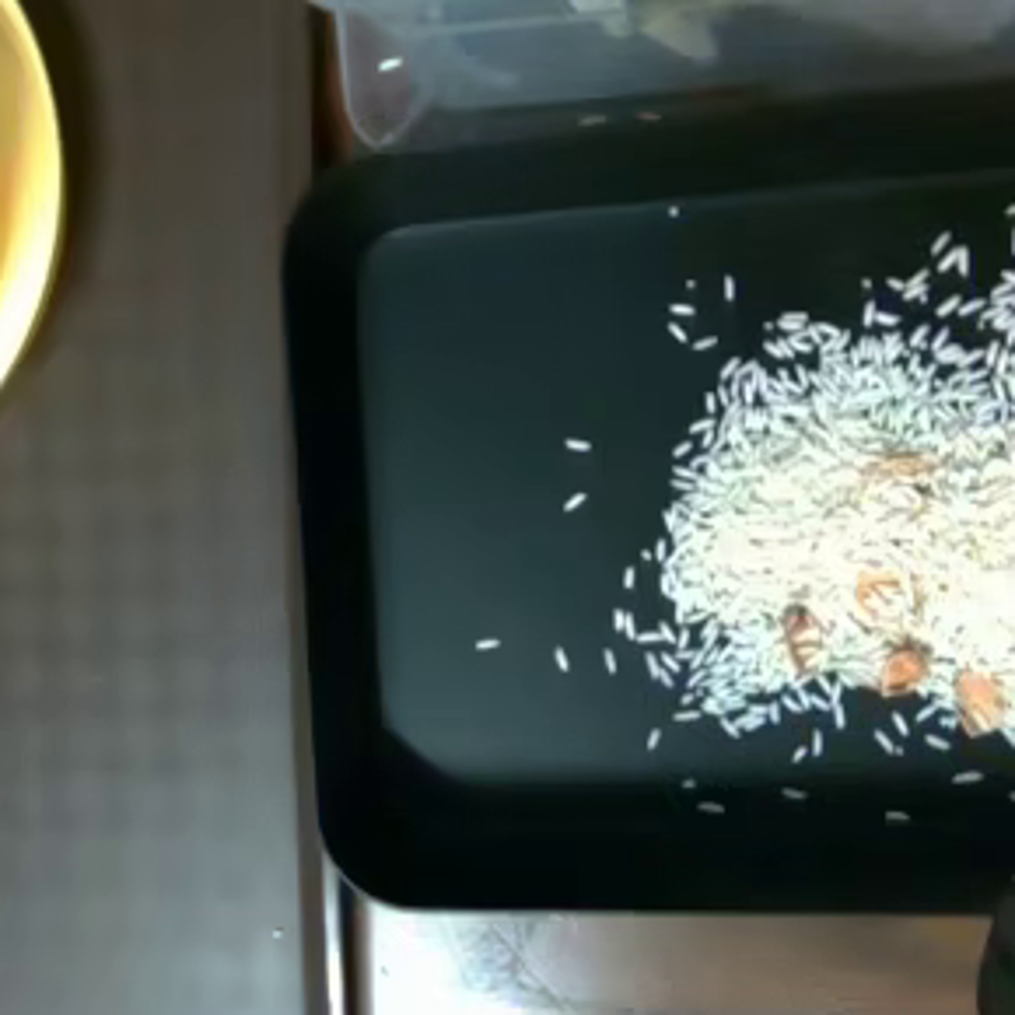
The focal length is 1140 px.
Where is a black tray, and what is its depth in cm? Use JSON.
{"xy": [491, 264], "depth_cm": 30.6}
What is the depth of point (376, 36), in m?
0.300
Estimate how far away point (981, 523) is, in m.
0.284
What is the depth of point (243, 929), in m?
0.333
